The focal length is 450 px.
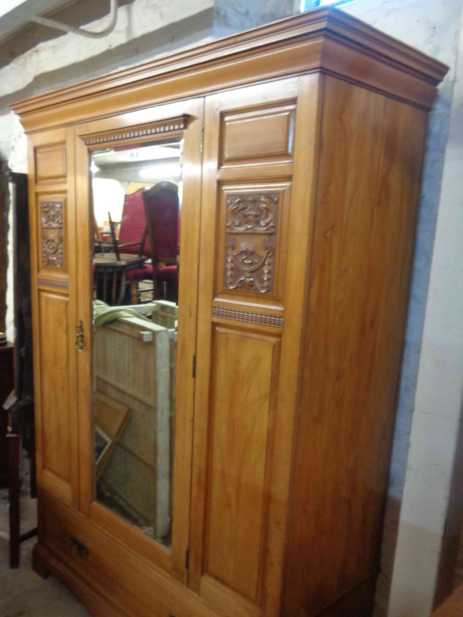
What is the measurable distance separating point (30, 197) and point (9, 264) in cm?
119

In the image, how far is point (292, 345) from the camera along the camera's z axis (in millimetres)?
1044

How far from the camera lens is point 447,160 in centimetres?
120

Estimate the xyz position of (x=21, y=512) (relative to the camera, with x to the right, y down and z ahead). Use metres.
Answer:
(-1.11, 1.08, 2.38)

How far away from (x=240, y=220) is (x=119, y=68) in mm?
1386

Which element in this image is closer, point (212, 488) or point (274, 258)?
point (274, 258)

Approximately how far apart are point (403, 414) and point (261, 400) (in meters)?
0.56

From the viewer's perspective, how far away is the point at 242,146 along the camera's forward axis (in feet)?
3.52

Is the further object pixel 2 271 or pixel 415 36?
pixel 2 271

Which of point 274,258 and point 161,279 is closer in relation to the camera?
point 274,258

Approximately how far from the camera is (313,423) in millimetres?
1124

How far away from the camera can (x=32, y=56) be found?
8.19ft

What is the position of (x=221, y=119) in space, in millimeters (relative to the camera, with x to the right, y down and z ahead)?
(-25, -468, 1113)

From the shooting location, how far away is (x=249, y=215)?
1.08 m

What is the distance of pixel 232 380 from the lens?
3.86 feet

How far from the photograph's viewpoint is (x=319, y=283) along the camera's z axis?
1043mm

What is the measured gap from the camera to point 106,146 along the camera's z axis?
1.44m

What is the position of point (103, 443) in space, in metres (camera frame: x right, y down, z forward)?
(-0.47, 0.50, 1.66)

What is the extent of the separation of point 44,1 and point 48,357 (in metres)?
1.44

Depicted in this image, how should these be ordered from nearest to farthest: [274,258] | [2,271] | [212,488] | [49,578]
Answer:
1. [274,258]
2. [212,488]
3. [49,578]
4. [2,271]

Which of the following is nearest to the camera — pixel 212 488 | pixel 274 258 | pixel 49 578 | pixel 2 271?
pixel 274 258

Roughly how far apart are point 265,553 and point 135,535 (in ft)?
1.82

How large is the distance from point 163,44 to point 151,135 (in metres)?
0.77
